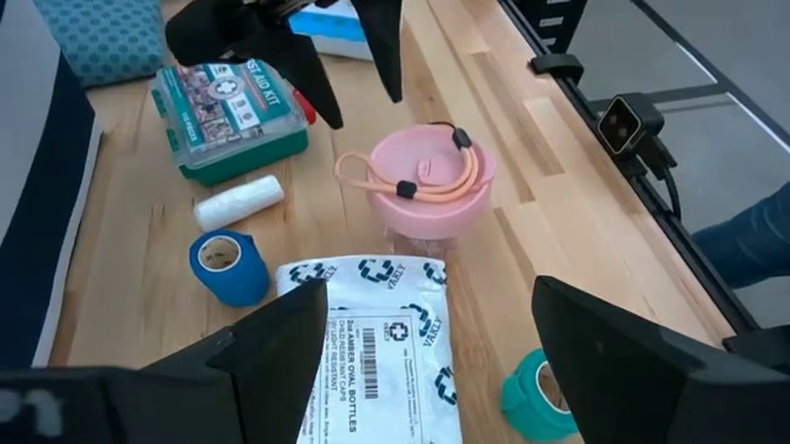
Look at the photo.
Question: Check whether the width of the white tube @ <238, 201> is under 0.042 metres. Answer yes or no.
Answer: Yes.

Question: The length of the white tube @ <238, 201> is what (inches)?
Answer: I'd say 2.9 inches.

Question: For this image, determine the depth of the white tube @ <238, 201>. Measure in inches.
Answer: About 13.6 inches.

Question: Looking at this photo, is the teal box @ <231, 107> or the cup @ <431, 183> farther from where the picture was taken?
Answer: The teal box, by depth.

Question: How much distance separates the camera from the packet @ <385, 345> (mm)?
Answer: That's 251 millimetres.

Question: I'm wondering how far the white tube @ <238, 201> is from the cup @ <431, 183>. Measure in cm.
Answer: 17.5 centimetres

